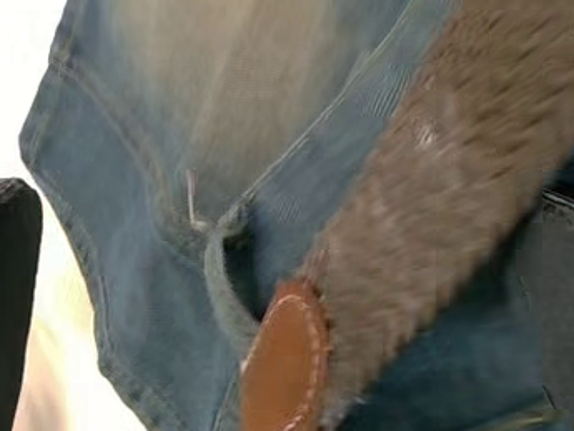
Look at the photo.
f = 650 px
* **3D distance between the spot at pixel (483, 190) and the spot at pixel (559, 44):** 21 millimetres
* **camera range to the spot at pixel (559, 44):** 82 millimetres
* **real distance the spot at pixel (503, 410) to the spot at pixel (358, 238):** 33 millimetres
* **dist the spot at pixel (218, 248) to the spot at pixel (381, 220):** 85 millimetres
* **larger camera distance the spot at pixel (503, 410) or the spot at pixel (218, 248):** the spot at pixel (218, 248)
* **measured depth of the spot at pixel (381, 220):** 103 millimetres
